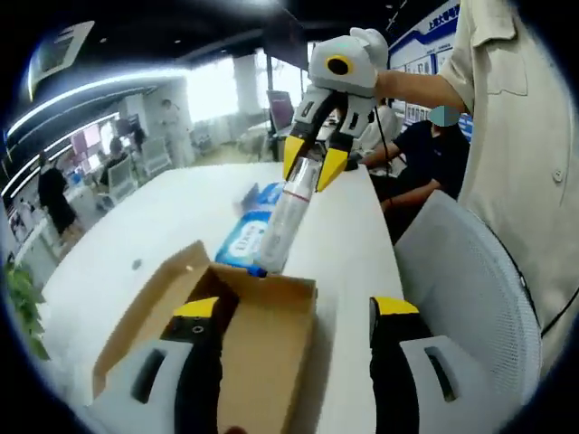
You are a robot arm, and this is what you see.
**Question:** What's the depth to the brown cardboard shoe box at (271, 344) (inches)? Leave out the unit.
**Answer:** 8.9

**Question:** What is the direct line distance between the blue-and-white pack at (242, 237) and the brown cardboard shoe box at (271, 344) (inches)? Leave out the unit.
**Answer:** 8.5

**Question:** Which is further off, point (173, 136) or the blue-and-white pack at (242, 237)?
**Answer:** point (173, 136)

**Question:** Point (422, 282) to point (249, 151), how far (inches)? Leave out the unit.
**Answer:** 103.6

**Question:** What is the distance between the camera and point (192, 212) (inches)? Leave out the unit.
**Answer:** 21.5

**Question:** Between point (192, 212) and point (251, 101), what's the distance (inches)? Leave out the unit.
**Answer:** 186.9

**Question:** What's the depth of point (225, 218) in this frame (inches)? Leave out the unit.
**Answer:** 20.0

